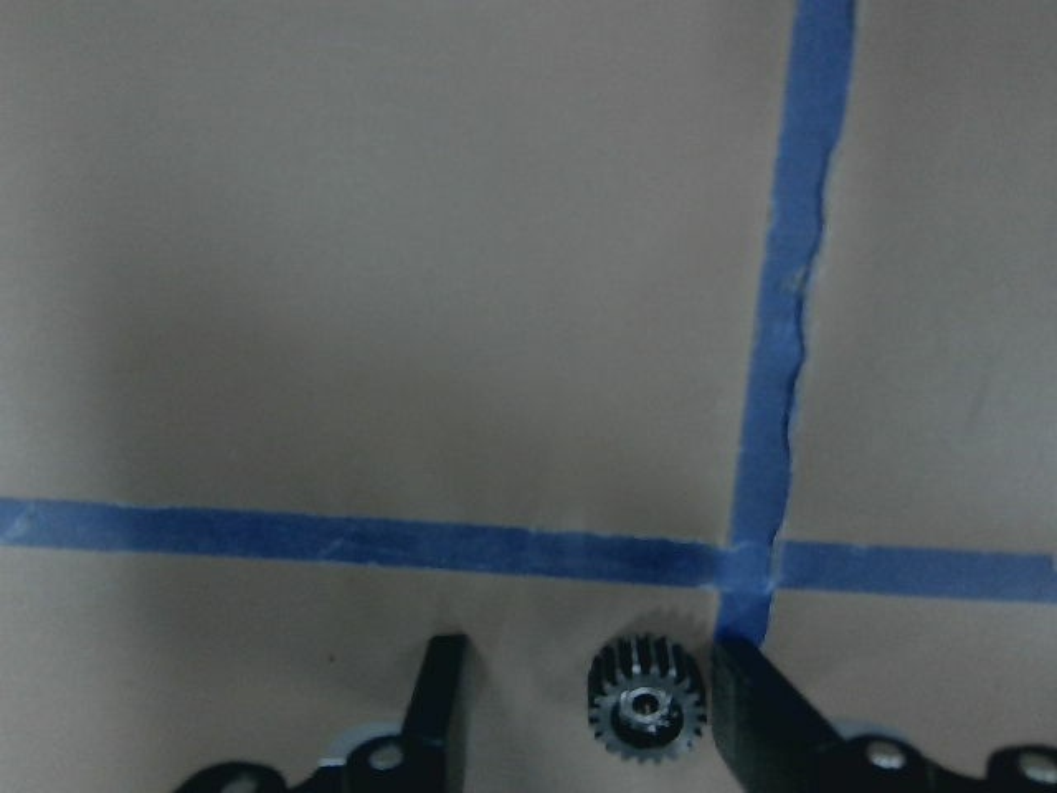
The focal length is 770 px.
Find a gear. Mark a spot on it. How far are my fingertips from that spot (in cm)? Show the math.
Where the fingertips would meet: pixel (592, 674), depth ≈ 16.0 cm
Gear: pixel (644, 681), depth ≈ 14.0 cm
Forward = object depth - fingertip depth = 14.0 - 16.0 = -2.0 cm
Right of the fingertips ≈ 0.8 cm
Down from the fingertips ≈ -0.6 cm
Total distance = √(forward² + right² + down²) = √((-2.0)² + 0.8² + (-0.6)²) = 2.2 cm
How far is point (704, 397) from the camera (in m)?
0.136
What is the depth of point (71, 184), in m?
0.130
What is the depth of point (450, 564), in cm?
14.7
